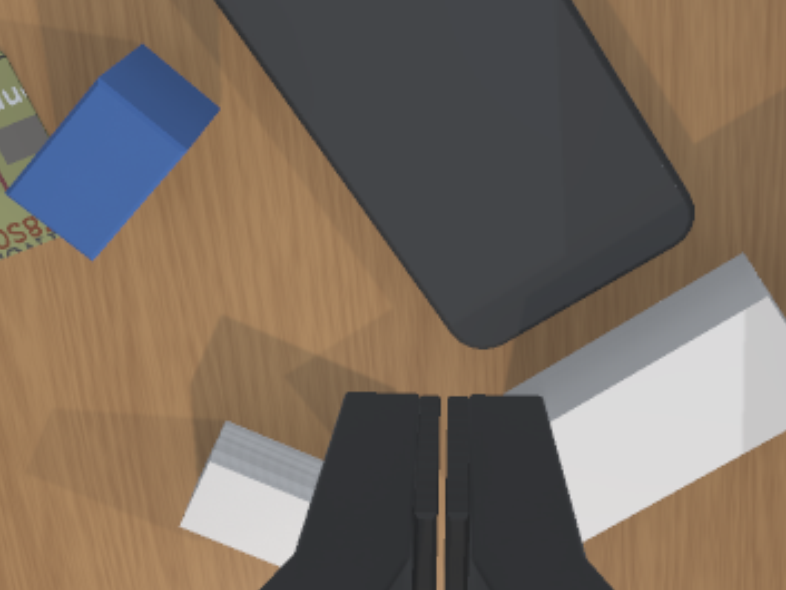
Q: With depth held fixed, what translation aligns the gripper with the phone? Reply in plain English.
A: Depth aside, aligning with the phone needs a move of 0.008 metres left and 0.009 metres up.
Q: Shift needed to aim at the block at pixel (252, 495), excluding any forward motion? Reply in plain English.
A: The alignment correction needed for the block at pixel (252, 495) in the tool frame is 0.057 metres left and 0.122 metres down.
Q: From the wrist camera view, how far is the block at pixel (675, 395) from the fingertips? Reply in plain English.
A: The Euclidean distance from the gripper fingertips to the block at pixel (675, 395) is 0.193 metres.
